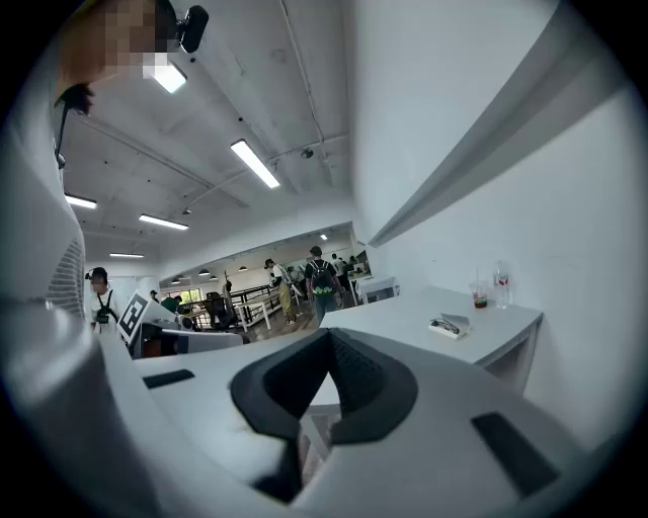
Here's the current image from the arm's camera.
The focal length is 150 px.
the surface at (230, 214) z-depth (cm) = 398
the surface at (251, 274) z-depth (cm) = 512
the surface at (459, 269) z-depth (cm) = 83
